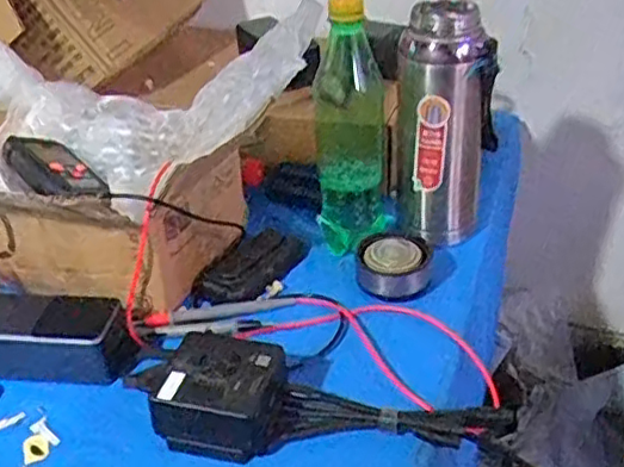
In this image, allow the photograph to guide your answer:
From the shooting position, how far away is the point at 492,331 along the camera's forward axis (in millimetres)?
954

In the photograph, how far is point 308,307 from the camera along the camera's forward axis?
0.63 meters

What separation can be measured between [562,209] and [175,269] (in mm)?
690

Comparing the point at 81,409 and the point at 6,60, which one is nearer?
the point at 81,409

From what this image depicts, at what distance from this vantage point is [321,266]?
0.68 metres

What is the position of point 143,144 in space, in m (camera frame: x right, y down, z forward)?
(-0.162, -0.085, 0.709)

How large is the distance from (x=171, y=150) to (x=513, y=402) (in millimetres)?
605

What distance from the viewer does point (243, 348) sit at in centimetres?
53.0

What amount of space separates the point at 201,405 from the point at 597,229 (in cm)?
83.2

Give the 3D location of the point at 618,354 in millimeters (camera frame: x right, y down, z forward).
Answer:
(449, 178, 1068)

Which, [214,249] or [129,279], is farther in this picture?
[214,249]

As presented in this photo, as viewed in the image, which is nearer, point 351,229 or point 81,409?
point 81,409

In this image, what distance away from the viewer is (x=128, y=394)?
0.54m

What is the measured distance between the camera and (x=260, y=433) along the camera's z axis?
0.50 meters

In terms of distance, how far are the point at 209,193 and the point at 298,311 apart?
13.3 cm

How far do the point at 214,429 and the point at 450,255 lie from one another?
321mm

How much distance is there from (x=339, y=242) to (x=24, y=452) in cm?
33.0

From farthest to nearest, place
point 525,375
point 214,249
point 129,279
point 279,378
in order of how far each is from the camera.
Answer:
point 525,375
point 214,249
point 129,279
point 279,378

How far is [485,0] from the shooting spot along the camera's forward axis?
94.3 centimetres

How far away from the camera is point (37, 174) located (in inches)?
25.85

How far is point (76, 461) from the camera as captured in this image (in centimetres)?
50.6

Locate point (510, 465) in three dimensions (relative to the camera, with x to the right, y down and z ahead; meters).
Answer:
(0.280, 0.328, 1.030)

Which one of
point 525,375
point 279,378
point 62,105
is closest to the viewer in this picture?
point 279,378
